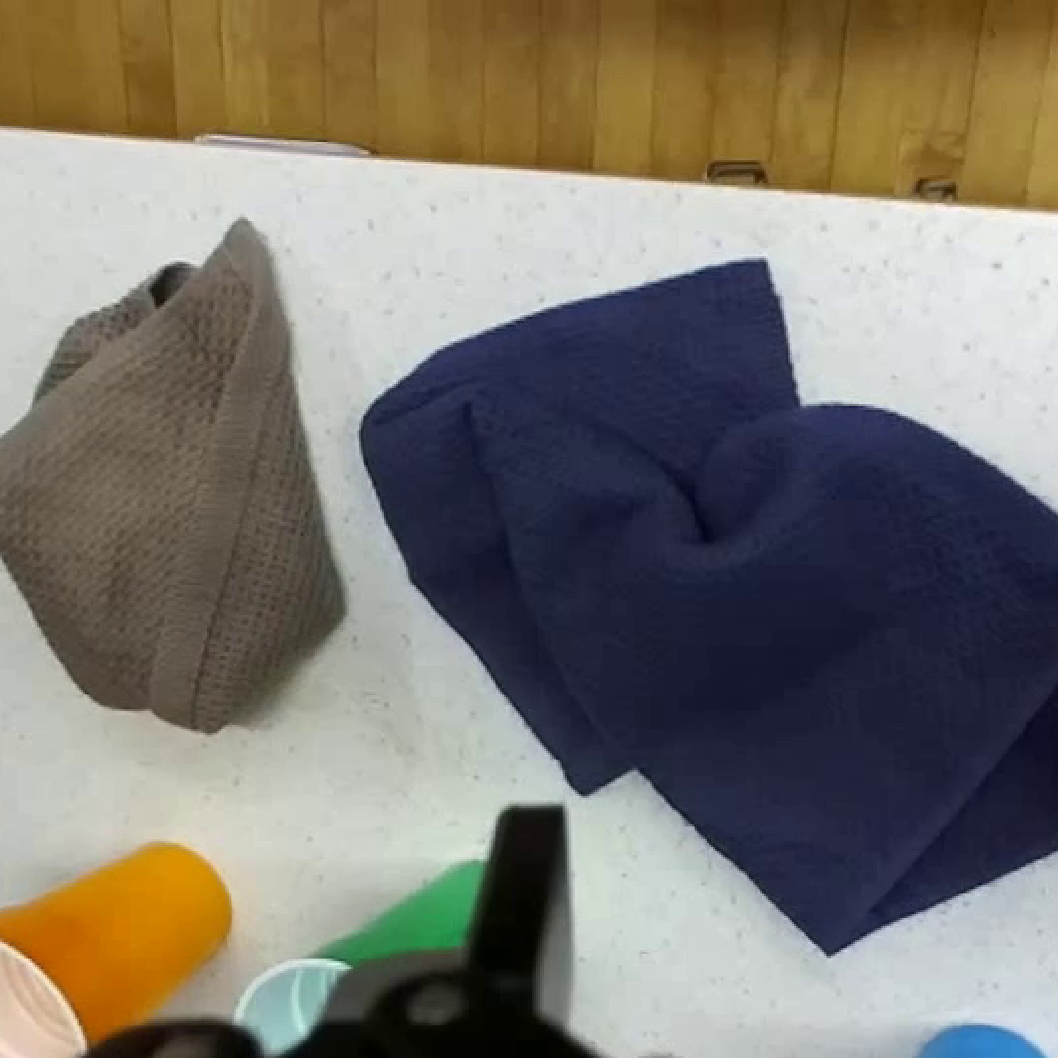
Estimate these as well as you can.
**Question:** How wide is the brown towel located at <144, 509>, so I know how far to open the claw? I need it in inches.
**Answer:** Around 5.0 in across.

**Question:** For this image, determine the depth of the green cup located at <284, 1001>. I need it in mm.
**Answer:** Around 531 mm.

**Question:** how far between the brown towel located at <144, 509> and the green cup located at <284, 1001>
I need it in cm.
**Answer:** roughly 19.5 cm

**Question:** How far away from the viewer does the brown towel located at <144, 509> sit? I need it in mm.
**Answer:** Around 552 mm.

